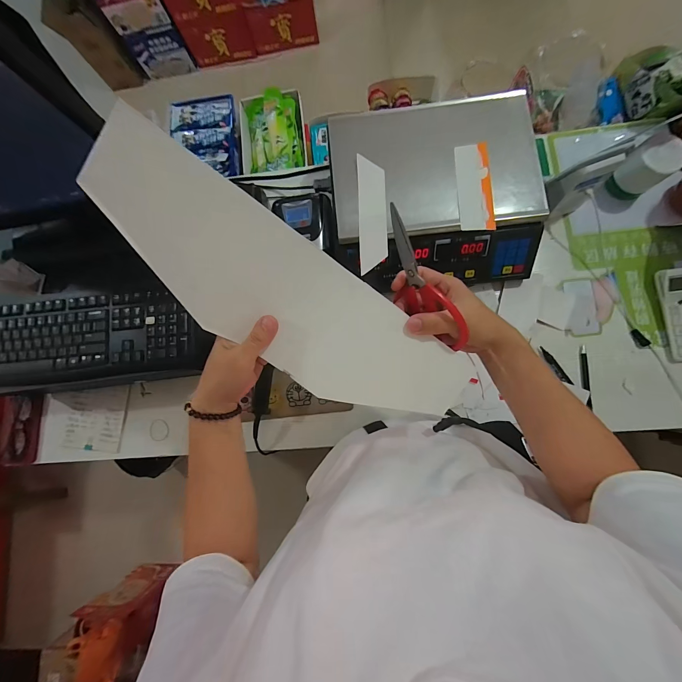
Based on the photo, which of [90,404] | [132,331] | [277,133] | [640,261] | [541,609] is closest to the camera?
[541,609]

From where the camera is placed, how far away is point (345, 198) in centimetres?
52.2

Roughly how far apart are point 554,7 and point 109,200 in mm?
2555

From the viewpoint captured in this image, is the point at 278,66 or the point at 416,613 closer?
the point at 416,613

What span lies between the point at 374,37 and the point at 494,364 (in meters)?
2.071

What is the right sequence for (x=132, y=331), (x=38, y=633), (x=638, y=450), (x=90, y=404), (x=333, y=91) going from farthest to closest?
(x=38, y=633), (x=333, y=91), (x=638, y=450), (x=90, y=404), (x=132, y=331)

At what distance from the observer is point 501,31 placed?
1787 mm

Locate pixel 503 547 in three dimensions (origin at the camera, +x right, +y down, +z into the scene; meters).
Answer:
(0.103, 0.131, 0.194)

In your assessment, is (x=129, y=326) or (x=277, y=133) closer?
(x=129, y=326)

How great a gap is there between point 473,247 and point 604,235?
0.275 m

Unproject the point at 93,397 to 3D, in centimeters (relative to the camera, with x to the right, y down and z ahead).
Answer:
(-52.6, 12.0, 65.2)

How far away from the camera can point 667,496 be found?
23.8cm

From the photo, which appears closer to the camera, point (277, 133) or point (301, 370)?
point (301, 370)

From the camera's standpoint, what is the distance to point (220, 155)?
0.740 metres

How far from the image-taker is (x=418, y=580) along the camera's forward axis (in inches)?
7.61

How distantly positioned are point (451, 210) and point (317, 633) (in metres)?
0.541

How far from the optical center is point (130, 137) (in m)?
0.217

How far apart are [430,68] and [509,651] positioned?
2.183 metres

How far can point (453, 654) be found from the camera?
160 millimetres

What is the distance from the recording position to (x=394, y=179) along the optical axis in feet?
1.710

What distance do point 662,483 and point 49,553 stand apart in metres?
2.246

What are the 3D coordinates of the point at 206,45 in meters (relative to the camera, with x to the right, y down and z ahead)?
(-0.708, -1.550, 1.608)

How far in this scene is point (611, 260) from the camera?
572 mm
